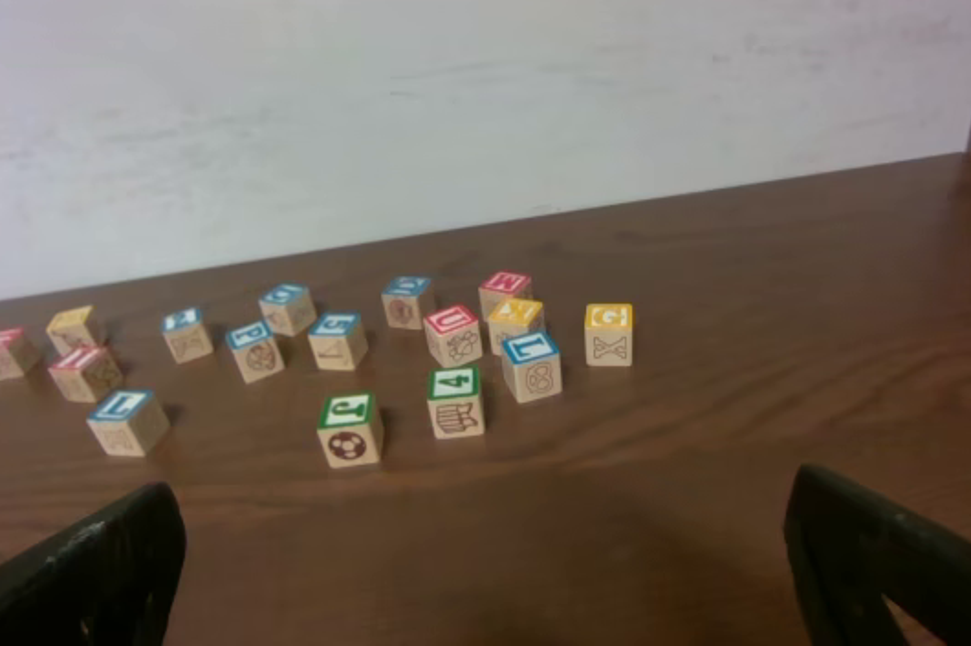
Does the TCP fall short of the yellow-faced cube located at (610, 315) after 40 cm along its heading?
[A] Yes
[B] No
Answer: B
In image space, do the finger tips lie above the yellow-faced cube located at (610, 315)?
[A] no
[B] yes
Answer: A
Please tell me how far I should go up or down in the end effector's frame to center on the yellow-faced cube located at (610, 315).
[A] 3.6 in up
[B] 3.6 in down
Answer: B
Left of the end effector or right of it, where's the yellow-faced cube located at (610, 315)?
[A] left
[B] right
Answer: B
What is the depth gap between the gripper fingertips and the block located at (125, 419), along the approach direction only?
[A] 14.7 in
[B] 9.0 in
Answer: B
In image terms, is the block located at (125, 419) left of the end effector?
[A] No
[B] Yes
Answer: B
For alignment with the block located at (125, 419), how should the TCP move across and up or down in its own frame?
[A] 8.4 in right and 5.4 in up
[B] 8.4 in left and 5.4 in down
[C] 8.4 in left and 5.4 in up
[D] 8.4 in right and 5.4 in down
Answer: B
